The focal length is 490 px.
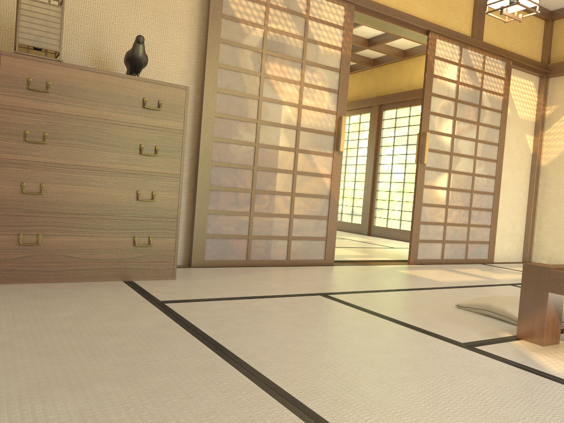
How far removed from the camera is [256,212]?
384cm

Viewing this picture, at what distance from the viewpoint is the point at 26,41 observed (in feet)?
8.52

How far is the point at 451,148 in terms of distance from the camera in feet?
16.3

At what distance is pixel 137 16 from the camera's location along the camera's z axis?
11.0ft

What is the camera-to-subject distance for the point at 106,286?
2.69 meters

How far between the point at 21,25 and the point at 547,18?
18.6 feet

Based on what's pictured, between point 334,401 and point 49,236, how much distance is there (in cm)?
192

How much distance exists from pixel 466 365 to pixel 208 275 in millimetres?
1896

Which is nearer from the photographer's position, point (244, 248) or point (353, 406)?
point (353, 406)

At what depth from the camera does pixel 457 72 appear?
16.3ft

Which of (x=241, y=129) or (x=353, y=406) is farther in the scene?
(x=241, y=129)

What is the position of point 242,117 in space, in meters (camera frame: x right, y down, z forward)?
(-0.30, -0.72, 3.72)

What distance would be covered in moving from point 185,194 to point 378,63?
5.74 m

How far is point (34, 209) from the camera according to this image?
2586mm

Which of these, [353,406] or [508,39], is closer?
[353,406]

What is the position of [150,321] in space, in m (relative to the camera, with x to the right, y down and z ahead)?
(-0.55, 0.46, 2.06)

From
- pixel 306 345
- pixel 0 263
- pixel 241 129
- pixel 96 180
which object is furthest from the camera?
pixel 241 129

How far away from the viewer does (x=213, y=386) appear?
1427mm

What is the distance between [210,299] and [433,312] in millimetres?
1209

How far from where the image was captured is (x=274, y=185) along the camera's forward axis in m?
3.91

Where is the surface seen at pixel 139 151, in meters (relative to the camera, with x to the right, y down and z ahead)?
(-0.83, -0.35, 2.85)

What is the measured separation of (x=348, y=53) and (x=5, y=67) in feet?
8.84

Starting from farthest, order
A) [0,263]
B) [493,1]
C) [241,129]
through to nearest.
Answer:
[241,129], [493,1], [0,263]
